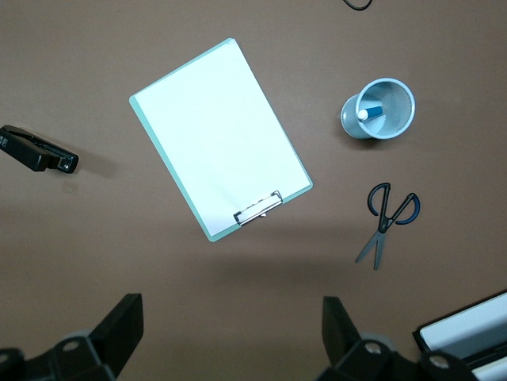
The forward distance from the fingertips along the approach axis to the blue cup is 0.337 m.
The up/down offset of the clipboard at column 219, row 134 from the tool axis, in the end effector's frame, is 0.117 m up.
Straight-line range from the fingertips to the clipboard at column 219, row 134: 0.436 m.
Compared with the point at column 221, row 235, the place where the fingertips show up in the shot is lower.
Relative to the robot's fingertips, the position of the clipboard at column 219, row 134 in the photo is higher.
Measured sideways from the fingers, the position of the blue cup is 0.244 m to the right.
